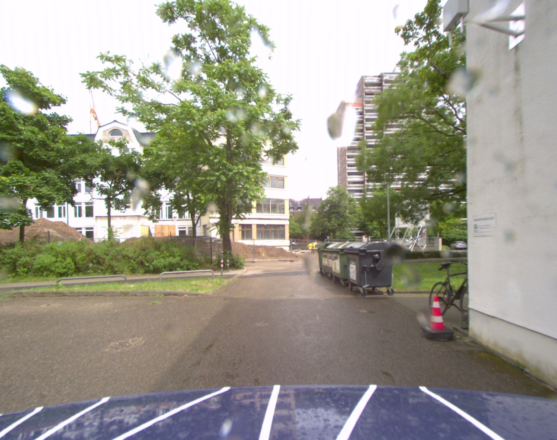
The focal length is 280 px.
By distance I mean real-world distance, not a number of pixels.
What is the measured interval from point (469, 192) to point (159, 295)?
777cm

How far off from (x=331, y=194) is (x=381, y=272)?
51.7m

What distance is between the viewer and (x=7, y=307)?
726cm

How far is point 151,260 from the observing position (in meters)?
13.7

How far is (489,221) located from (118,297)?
28.0ft

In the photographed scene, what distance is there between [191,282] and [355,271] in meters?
6.37

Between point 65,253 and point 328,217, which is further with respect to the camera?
point 328,217

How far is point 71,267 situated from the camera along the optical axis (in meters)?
12.6

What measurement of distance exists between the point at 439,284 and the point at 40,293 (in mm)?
13282

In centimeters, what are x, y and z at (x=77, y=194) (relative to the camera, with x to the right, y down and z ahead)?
(-1031, -126, 1471)

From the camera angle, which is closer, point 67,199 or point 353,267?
point 353,267

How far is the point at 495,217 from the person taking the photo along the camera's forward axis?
11.4 feet

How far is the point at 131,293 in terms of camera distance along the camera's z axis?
26.8ft

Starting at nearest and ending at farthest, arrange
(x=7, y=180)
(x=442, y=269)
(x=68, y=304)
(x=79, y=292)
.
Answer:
1. (x=68, y=304)
2. (x=79, y=292)
3. (x=7, y=180)
4. (x=442, y=269)

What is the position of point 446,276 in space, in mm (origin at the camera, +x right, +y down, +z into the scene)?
(7336, 2461, 12235)

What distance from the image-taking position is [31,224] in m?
13.0

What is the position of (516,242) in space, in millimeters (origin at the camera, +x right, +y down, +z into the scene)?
(2612, 252, 3120)

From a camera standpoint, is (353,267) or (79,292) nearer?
(353,267)

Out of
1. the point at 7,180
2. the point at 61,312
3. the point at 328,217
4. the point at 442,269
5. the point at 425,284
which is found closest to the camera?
the point at 61,312

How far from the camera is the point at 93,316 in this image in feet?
20.4

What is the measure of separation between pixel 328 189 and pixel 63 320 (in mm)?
53033

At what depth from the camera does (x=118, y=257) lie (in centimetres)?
1331

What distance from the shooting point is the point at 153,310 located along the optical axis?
671 centimetres
